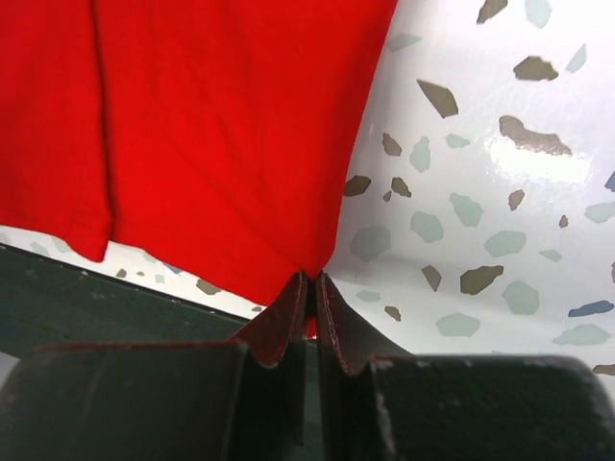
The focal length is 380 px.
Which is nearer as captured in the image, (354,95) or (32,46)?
(354,95)

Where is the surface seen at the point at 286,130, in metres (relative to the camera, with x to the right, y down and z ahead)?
(-0.011, -0.041, 0.147)

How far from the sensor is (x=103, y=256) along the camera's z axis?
0.705 ft

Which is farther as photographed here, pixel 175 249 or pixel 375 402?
pixel 175 249

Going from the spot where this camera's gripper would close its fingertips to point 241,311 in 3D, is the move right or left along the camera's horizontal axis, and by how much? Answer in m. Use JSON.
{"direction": "left", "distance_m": 0.041}

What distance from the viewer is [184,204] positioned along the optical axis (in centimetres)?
18.0

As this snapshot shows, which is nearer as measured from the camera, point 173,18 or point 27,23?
point 173,18

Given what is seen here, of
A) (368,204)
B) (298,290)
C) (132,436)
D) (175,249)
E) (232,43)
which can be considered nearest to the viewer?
(132,436)

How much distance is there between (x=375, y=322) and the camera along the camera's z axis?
19.2 centimetres

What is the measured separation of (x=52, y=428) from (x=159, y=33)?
16.1 cm

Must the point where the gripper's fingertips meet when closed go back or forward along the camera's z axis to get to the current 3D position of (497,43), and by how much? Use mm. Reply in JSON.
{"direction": "back", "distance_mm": 25}

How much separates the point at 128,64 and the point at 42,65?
0.163 ft

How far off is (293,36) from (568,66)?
9.3 centimetres

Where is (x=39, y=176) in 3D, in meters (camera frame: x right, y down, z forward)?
(-0.149, -0.033, 0.202)

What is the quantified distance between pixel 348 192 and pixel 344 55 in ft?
0.183

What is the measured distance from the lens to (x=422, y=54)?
13.3cm

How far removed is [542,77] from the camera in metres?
0.125

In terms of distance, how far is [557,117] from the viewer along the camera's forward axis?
0.129m

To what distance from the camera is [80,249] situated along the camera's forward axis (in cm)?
21.4

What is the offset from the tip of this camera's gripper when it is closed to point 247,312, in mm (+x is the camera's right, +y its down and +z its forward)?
(-37, 25, 65)

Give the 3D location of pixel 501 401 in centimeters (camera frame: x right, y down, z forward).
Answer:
(1.5, 1.4, 3.1)

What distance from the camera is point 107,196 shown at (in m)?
0.192

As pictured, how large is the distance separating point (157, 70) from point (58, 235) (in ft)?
0.409

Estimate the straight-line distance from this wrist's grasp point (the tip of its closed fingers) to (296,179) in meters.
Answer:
0.041

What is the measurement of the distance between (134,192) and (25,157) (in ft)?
0.230

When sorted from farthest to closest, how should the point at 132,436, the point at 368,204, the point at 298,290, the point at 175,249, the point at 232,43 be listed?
the point at 175,249 > the point at 368,204 > the point at 232,43 > the point at 298,290 > the point at 132,436

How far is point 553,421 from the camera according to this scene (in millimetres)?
30
